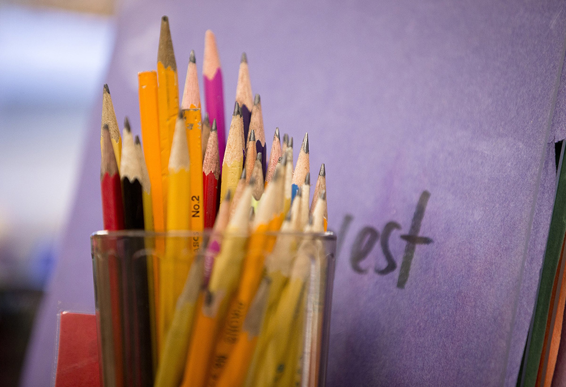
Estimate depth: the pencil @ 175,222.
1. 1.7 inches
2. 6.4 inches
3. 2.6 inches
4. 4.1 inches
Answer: 2. 6.4 inches
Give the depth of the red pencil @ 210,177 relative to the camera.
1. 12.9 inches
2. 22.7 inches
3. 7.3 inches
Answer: 3. 7.3 inches
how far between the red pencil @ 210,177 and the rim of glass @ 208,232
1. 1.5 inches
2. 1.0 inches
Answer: 1. 1.5 inches
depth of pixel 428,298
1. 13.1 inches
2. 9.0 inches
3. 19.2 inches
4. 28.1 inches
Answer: 2. 9.0 inches
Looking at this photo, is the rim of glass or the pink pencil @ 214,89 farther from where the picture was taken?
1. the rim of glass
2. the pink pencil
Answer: 2. the pink pencil
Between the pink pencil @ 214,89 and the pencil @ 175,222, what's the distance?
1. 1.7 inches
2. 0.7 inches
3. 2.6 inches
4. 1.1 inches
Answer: 3. 2.6 inches
